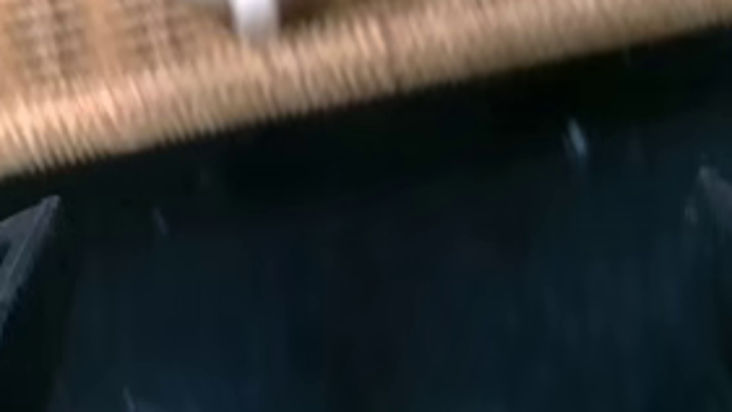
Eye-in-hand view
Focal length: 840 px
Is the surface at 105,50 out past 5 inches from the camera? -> yes
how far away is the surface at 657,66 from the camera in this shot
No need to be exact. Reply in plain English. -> The surface at 657,66 lies at roughly 9 inches from the camera.
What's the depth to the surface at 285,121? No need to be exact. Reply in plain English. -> From the look of it, the surface at 285,121 is 9 inches from the camera.
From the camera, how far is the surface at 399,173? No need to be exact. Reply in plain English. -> The range from the camera to the surface at 399,173 is 9 inches.
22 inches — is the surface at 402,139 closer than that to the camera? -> yes
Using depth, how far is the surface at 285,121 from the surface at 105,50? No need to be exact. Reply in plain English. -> The surface at 285,121 and the surface at 105,50 are 2 inches apart.
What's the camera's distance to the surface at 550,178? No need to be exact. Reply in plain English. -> The picture puts the surface at 550,178 at a depth of 9 inches.
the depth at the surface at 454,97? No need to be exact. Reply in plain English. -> The depth of the surface at 454,97 is 9 inches.
